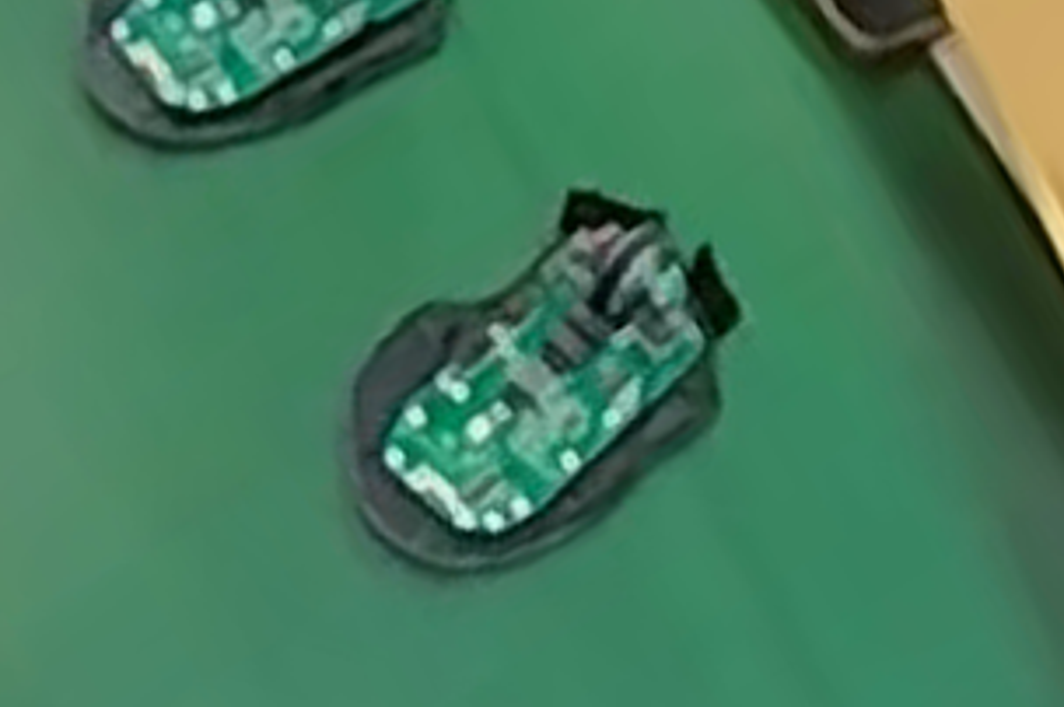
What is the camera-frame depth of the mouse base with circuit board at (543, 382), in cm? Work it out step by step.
Edges: (363, 520), (716, 259)
Real size parallel to the image plane ≈ 11.6 cm
Apparent size = sqrt((716 - 363)^2 + (520 - 259)^2) = 439 px
Focal length ≈ 2660 px
Distance = focal length * real size / apparent size = 2660 * 11.6 / 439 = 70.3 cm
